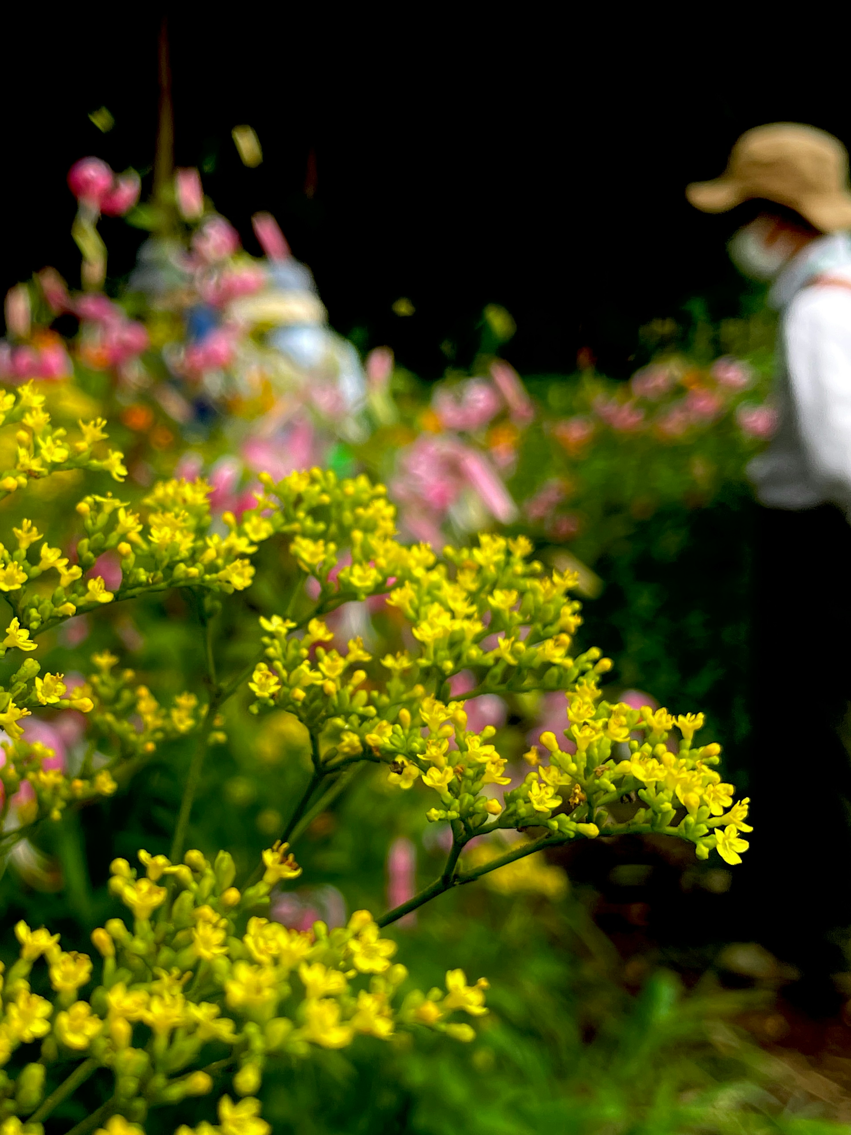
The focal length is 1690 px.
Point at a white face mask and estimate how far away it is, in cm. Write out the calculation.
Position in the image: (760, 250)
Edge pixels: (727, 245), (793, 254)
Size in pixels = sqrt((793 - 727)^2 + (254 - 245)^2) = 67 px
Real size: about 11.0 cm
Distance from the camera = focal length * real size / size in pixels = 1690 * 11.0 / 67 = 277.5 cm
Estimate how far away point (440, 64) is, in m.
2.188
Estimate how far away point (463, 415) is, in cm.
279.6
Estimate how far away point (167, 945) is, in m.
1.298
